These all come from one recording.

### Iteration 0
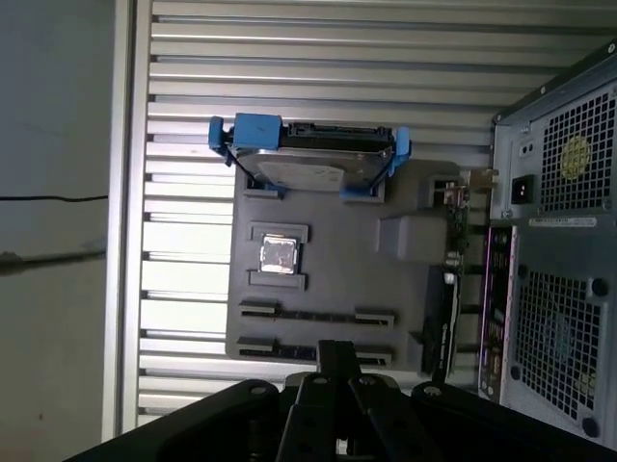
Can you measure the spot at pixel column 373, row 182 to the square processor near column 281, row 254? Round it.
Somewhere around 4 inches.
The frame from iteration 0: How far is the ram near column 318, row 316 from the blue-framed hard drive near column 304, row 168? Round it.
~6 inches
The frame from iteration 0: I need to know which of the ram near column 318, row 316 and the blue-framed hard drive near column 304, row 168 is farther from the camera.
The ram is more distant.

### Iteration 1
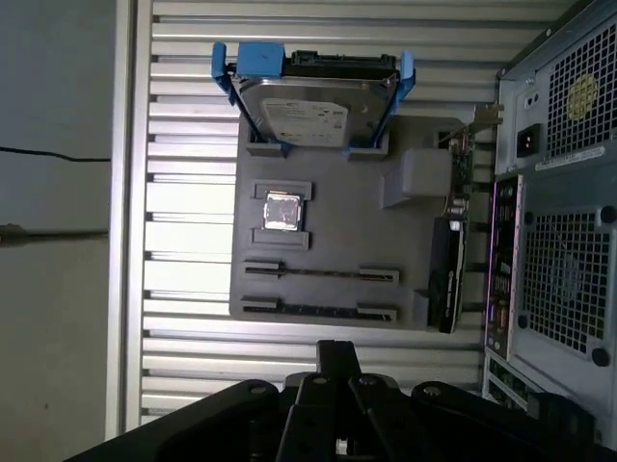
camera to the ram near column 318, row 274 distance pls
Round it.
About 14 inches from the camera.
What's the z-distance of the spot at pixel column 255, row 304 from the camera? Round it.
Roughly 14 inches.

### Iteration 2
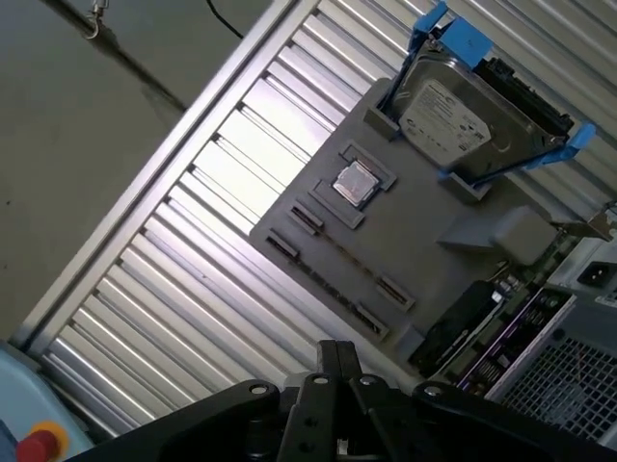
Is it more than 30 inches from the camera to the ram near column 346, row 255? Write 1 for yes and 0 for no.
0
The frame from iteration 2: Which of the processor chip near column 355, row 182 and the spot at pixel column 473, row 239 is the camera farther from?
It's the processor chip near column 355, row 182.

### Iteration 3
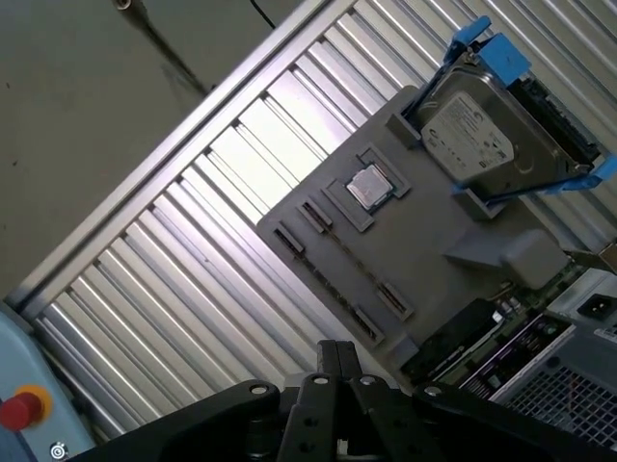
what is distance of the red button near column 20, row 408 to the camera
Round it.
It's about 13 inches away.
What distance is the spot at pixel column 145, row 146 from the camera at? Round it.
Around 46 inches.
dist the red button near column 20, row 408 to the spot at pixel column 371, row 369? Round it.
Somewhere around 12 inches.
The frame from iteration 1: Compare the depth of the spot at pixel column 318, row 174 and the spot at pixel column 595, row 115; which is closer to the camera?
The spot at pixel column 595, row 115 is in front.
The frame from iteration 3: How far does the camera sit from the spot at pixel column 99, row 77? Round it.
That's 46 inches.
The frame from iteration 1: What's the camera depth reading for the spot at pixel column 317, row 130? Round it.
About 12 inches from the camera.
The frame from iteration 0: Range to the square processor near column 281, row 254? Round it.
Roughly 14 inches from the viewpoint.
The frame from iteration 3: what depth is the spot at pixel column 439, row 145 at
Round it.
Looks like 13 inches.
